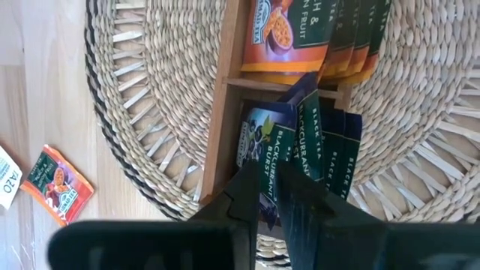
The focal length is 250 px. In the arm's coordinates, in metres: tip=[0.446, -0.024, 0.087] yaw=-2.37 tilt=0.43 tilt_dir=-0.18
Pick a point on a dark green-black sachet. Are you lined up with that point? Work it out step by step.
Dark green-black sachet: pixel (262, 142)
Spot straight below the gripper: (283, 156)
Error right in the picture ≈ -0.007 m
Error up in the picture ≈ 0.013 m
Picture right, in the arm's axes = (cos(yaw), sin(yaw)) = (cos(-2.37), sin(-2.37)) = (-0.717, -0.697)
Picture up, in the arm's axes = (-sin(yaw), cos(yaw)) = (0.697, -0.717)
Move = error right × picture right + error up × picture up = -0.007 × (-0.717, -0.697) + 0.013 × (0.697, -0.717) = (0.014, -0.004) m
Target = tip + move = (0.446, -0.024) + (0.014, -0.004) = (0.460, -0.028) m
Distance to move = √(0.014² + (-0.004)²) = 0.015 m
Lined up (within 0.02 m)? 0.015 < 0.02, so yes
